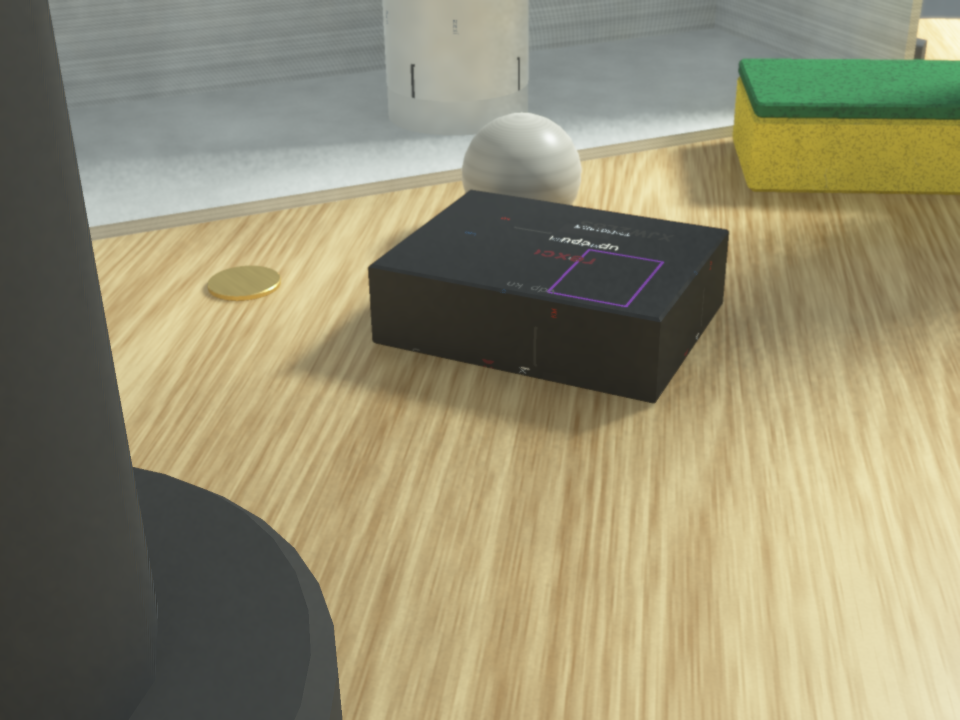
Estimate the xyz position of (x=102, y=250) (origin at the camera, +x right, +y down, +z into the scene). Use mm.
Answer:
(-135, -39, 433)

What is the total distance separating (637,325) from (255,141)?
0.256m

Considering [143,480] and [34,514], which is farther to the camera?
[143,480]

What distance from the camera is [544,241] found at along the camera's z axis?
36.7 cm

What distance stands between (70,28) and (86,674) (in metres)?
0.448

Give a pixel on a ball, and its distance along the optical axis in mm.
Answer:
[523,160], 413 mm

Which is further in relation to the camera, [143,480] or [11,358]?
[143,480]

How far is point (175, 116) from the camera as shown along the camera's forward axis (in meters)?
0.555

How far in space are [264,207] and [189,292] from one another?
0.072 metres

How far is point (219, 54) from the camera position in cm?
58.4

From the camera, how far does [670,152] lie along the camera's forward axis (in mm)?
518

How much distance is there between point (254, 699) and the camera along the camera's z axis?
0.188 m

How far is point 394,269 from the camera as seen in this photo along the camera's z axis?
352 mm

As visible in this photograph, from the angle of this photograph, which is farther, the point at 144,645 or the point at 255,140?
the point at 255,140

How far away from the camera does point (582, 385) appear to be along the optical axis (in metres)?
0.340

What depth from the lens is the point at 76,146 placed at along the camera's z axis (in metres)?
0.519

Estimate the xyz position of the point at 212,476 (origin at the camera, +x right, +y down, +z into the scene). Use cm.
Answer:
(-6.7, 2.9, 30.5)

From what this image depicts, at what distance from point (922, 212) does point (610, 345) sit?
186 mm
